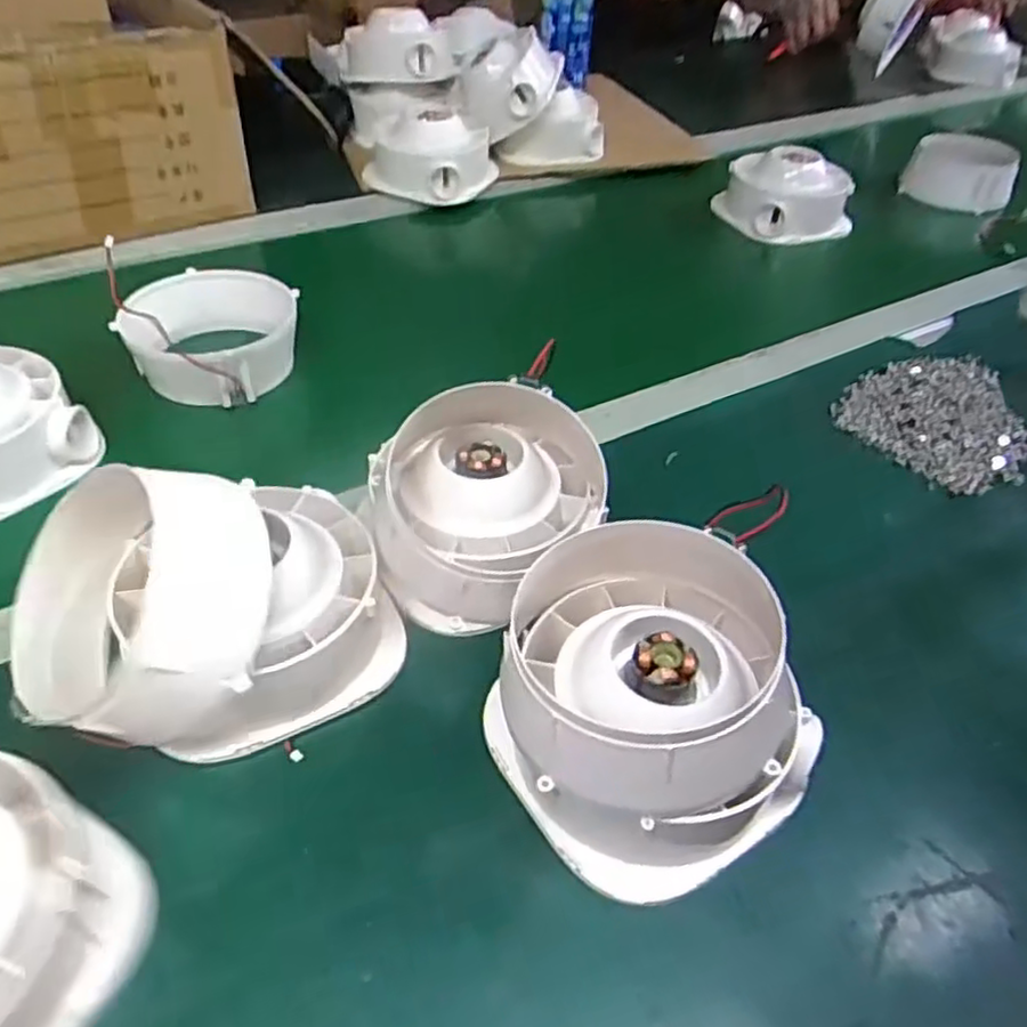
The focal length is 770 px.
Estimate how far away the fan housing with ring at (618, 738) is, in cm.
35.6
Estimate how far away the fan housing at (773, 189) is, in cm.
86.4
